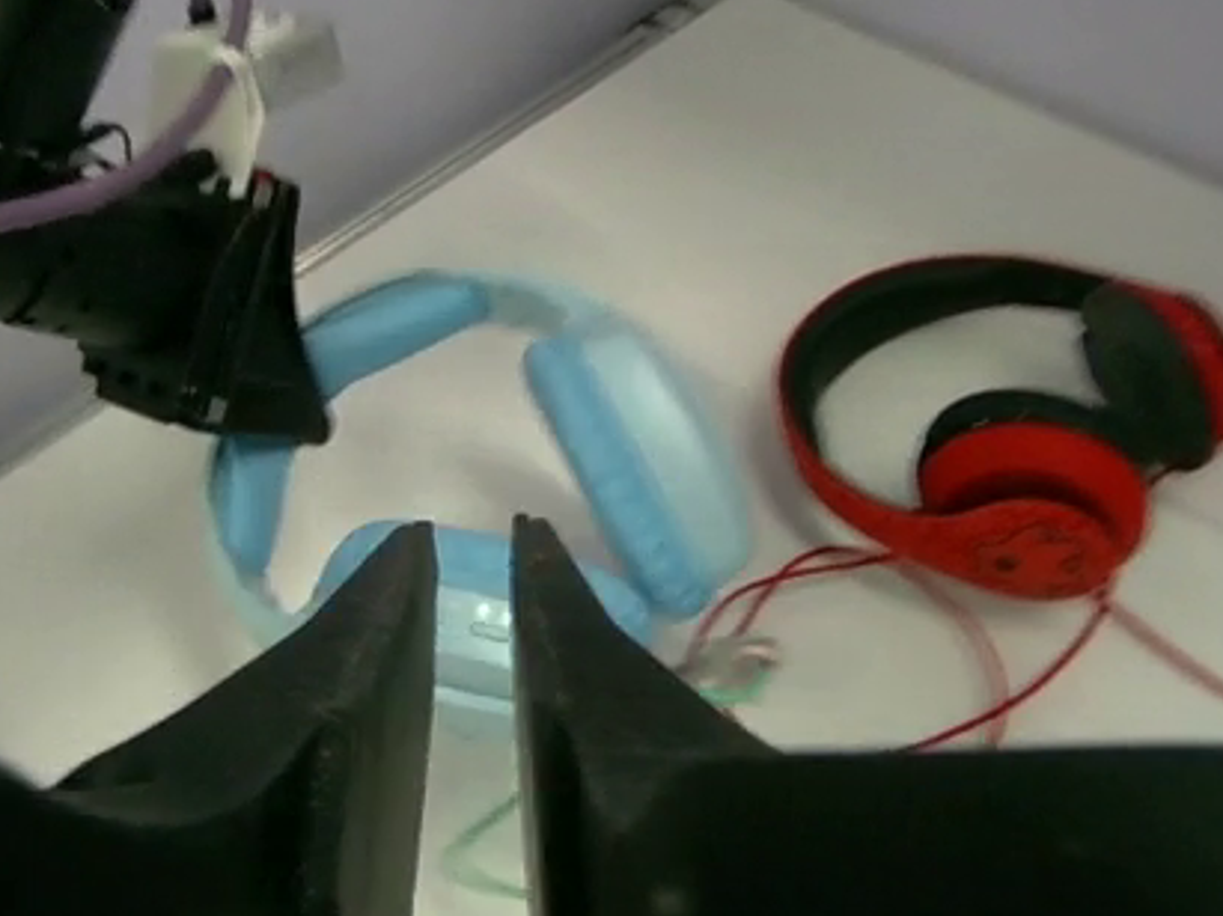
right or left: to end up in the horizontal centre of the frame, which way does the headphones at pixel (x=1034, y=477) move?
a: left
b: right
a
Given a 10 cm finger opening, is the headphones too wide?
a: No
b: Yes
b
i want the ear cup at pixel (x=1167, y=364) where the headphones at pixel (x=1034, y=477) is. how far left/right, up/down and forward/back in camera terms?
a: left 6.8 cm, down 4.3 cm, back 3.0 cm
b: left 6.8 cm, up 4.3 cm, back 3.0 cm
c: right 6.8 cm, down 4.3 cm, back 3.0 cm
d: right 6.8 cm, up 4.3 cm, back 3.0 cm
a
